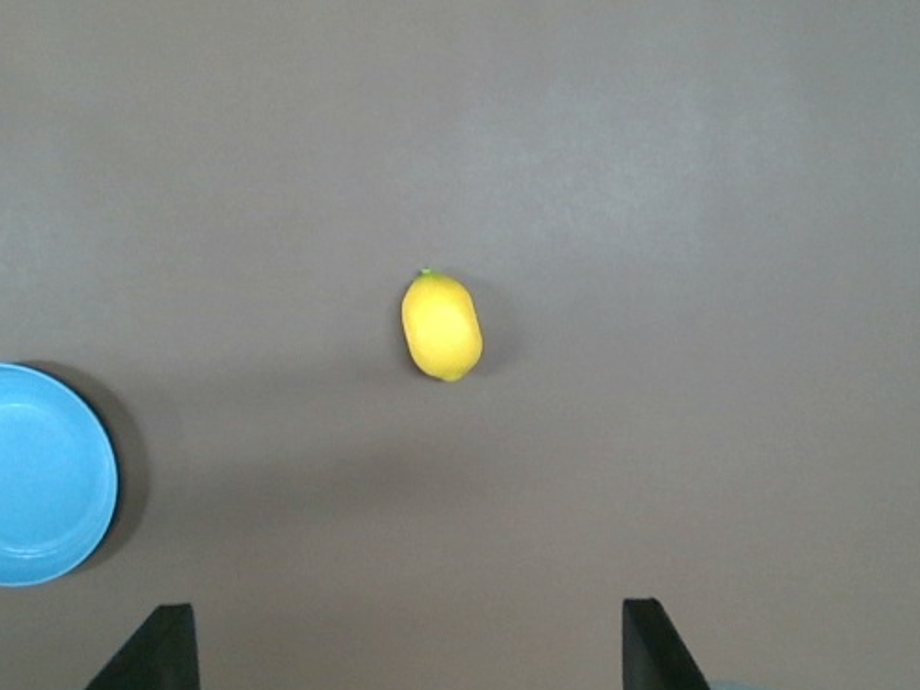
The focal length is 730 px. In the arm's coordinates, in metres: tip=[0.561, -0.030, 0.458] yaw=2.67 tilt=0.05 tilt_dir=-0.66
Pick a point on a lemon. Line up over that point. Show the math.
Lemon: pixel (444, 335)
Where the gripper would land: (465, 367)
Gap right in the image ≈ -0.016 m
Gap up in the image ≈ 0.027 m
Image right, in the arm's axes = (cos(yaw), sin(yaw)) = (cos(2.67), sin(2.67)) = (-0.891, 0.454)
Image up, in the arm's axes = (-sin(yaw), cos(yaw)) = (-0.454, -0.891)
Move = gap right × image right + gap up × image up = -0.016 × (-0.891, 0.454) + 0.027 × (-0.454, -0.891) = (0.002, -0.031) m
Target = tip + move = (0.561, -0.030) + (0.002, -0.031) = (0.563, -0.061) m
Length of the move = √(0.002² + (-0.031)²) = 0.031 m
Lined up already (within 0.02 m)? 0.031 ≥ 0.02, so no
